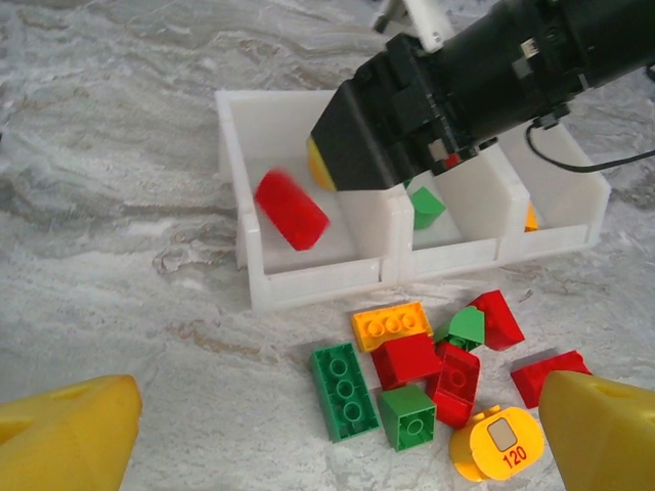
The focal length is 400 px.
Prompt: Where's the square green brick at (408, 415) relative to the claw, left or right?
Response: right

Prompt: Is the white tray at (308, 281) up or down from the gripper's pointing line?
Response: down

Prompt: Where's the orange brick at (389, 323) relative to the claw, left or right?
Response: right

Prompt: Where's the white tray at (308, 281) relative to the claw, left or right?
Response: left

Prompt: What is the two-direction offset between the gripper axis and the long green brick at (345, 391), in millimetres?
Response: right 6 mm, down 151 mm

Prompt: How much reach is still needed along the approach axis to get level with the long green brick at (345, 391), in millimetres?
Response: approximately 151 mm

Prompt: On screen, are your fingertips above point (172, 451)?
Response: yes

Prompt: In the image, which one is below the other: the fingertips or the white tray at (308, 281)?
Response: the fingertips

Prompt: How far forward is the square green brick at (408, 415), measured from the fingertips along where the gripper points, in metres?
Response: approximately 0.139 m

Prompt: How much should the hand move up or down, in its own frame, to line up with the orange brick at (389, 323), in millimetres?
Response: down 132 mm

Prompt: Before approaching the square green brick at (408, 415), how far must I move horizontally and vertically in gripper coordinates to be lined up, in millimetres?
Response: right 52 mm, down 163 mm

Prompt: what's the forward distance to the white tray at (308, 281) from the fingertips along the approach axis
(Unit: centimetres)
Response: approximately 19.2 cm

